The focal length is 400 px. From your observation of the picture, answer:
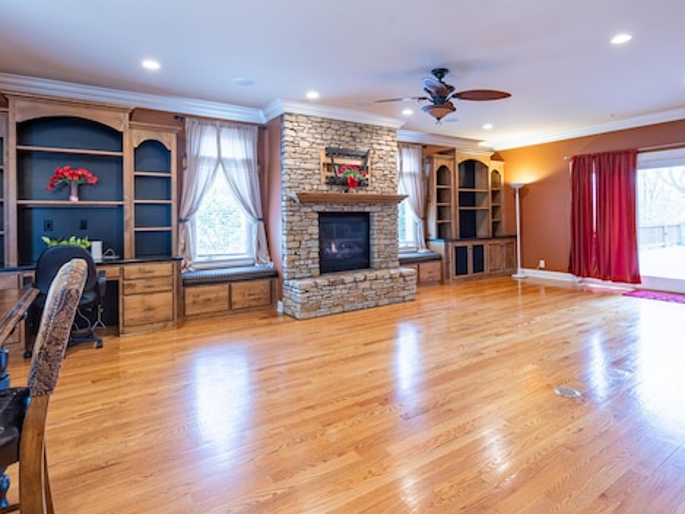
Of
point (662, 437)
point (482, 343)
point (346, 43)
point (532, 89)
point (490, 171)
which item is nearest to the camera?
point (662, 437)

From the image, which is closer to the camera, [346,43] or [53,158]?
[346,43]

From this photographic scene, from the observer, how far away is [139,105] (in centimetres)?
459

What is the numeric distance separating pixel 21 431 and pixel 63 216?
385cm

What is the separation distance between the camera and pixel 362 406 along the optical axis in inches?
105

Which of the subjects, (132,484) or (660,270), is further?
(660,270)

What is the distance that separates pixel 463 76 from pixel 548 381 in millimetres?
3115

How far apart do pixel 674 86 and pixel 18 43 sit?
7000mm

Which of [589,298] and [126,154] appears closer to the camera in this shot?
[126,154]

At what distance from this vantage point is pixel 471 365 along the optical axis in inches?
134

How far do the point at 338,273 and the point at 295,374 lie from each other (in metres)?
2.53

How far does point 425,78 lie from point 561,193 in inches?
178

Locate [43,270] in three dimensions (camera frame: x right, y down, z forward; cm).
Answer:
(-271, 12, 341)

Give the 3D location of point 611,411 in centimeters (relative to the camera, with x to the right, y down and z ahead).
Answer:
(167, 95, 268)

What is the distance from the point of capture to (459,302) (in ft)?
19.1

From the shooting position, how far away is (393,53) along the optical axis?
11.8 ft

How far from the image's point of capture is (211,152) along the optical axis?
16.6ft

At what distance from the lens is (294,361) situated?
349cm

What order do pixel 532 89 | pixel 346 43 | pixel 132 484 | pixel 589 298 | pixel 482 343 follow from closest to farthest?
pixel 132 484, pixel 346 43, pixel 482 343, pixel 532 89, pixel 589 298

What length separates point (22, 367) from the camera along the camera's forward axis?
3365 mm

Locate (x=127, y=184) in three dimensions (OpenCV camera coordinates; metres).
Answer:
(-2.45, -0.83, 4.28)

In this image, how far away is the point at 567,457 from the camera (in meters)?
2.17

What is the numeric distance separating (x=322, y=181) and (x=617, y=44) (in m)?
3.40
